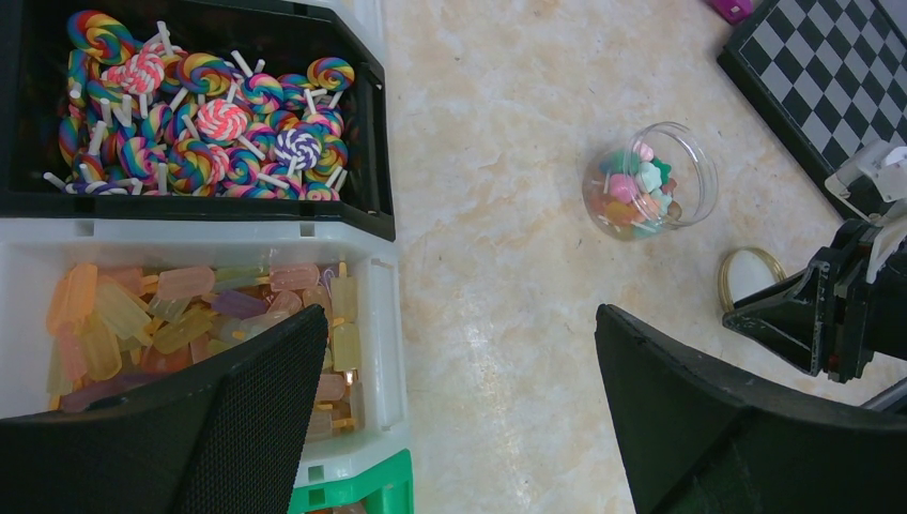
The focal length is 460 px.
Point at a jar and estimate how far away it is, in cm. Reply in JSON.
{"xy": [650, 181], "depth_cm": 35.8}
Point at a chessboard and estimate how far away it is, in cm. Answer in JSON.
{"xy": [811, 59], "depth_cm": 51.9}
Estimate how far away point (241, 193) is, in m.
0.251
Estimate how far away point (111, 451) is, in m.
0.057
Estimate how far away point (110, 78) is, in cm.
23.6
